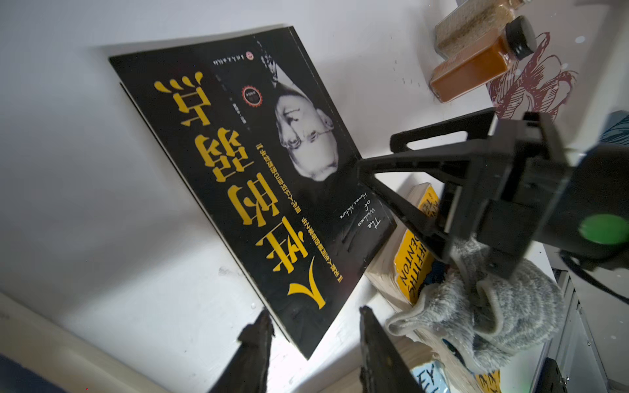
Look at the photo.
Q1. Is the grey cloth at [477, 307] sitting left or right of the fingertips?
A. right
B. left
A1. A

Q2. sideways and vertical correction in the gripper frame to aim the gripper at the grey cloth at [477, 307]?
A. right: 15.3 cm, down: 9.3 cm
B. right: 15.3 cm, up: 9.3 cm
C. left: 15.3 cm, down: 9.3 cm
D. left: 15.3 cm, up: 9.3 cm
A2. A

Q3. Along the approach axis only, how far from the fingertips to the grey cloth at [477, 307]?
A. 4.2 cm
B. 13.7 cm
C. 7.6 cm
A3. C

